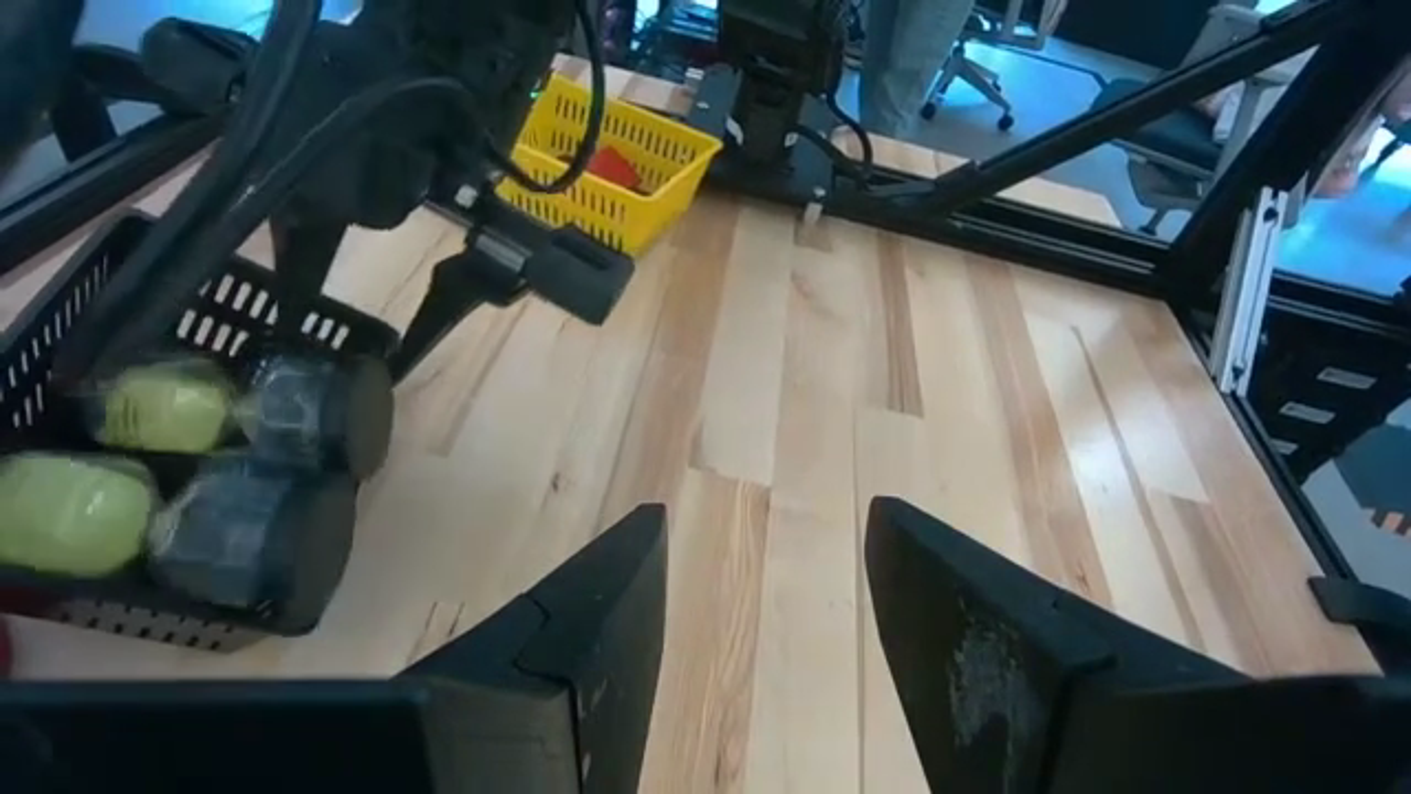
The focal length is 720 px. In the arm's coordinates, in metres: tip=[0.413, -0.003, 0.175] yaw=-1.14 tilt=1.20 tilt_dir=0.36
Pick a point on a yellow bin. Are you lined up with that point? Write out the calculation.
Yellow bin: pixel (625, 217)
Spot straight below the gripper: below the picture
Offset right in the picture ≈ -0.041 m
Offset up in the picture ≈ 0.340 m
Picture right, in the arm's axes = (cos(yaw), sin(yaw)) = (cos(-1.14), sin(-1.14)) = (0.418, -0.909)
Picture up, in the arm's axes = (-sin(yaw), cos(yaw)) = (0.909, 0.418)
Move = offset right × picture right + offset up × picture up = -0.041 × (0.418, -0.909) + 0.340 × (0.909, 0.418) = (0.292, 0.179) m
Goal = tip + move = (0.413, -0.003) + (0.292, 0.179) = (0.705, 0.176) m
Distance to move = √(0.292² + 0.179²) = 0.342 m
Lined up (within 0.02 m)? 0.342 ≥ 0.02, so no
